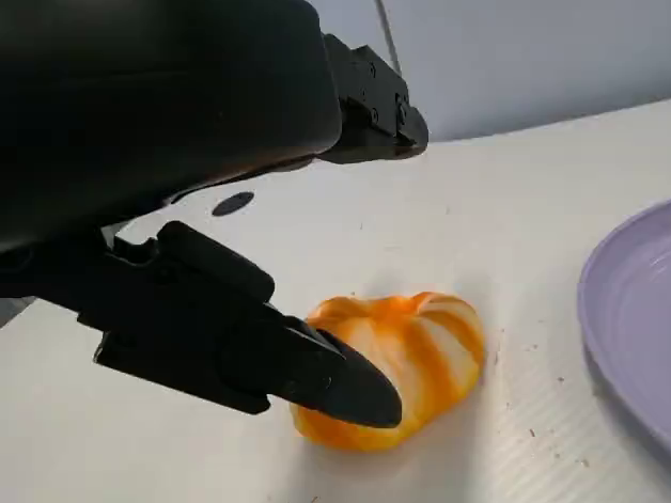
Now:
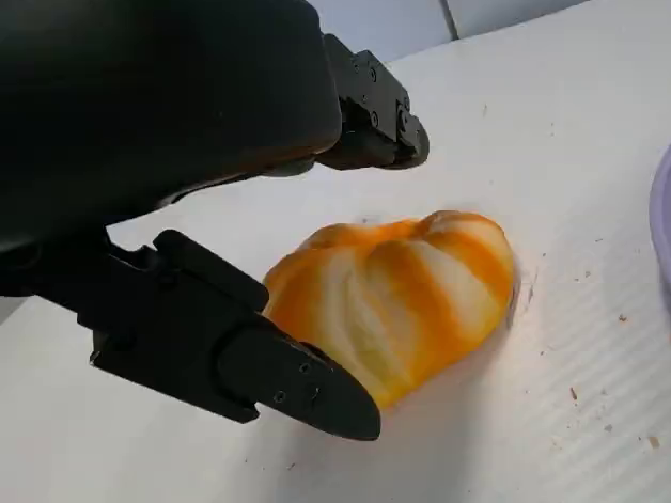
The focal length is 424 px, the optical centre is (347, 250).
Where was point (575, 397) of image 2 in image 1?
[533, 435]
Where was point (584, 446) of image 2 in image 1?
[542, 469]
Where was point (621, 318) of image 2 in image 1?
[560, 379]
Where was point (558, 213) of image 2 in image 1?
[512, 298]
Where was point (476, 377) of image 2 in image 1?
[460, 422]
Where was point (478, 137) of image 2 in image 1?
[446, 230]
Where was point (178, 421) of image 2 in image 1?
[194, 466]
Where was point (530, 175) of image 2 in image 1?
[489, 267]
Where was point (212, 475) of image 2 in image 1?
out of view
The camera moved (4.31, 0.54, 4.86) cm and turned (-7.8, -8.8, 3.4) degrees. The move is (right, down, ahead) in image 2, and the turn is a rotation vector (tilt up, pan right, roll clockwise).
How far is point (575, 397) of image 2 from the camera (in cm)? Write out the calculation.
Same point in image 1: (533, 435)
Lens distortion: small
Without the rotation = (533, 435) rotated by (7.8, 8.8, -3.4) degrees = (615, 369)
Parallax in x = 615 - 575 = 40 px
Pixels from centre = 615 - 347 = 268 px
Depth = (focal length * move right - pixels from centre * move ahead) / parallax = (424 * 4.31 - 268 * 4.86) / 40 = (1827.44 - 1302.48) / 40 = 524.96 / 40 = 13.1 cm
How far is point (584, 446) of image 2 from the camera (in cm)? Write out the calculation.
Same point in image 1: (542, 469)
Lens distortion: small
Without the rotation = (542, 469) rotated by (7.8, 8.8, -3.4) degrees = (625, 402)
Parallax in y = 402 - 446 = -44 px
Pixels from centre = 402 - 250 = 152 px
Depth = (focal length * move down - pixels from centre * move ahead) / parallax = (424 * 0.54 - 152 * 4.86) / (-44) = (228.96 - 738.72) / (-44) = -509.76 / (-44) = 11.6 cm
